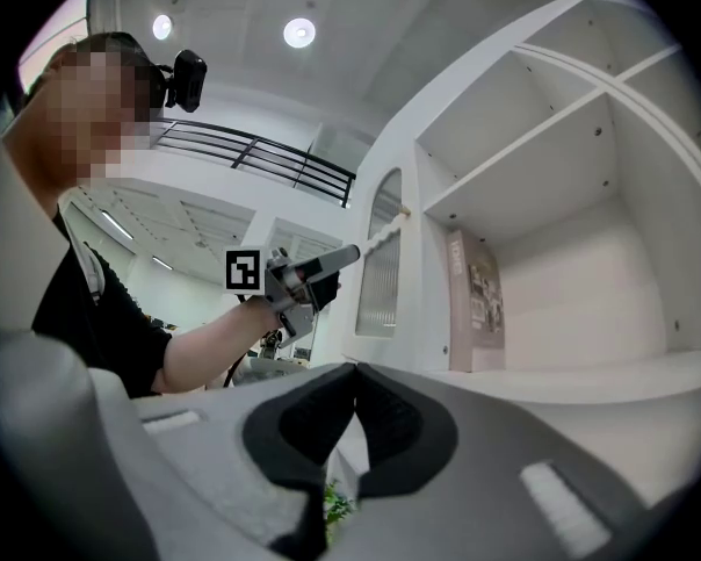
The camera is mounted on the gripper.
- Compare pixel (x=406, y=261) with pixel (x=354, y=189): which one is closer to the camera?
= pixel (x=406, y=261)
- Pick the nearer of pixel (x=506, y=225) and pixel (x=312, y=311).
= pixel (x=312, y=311)
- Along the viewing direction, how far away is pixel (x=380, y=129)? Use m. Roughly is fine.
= 2.86
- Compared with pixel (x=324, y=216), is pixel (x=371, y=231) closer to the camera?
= yes
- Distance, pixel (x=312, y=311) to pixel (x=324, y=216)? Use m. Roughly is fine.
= 1.87
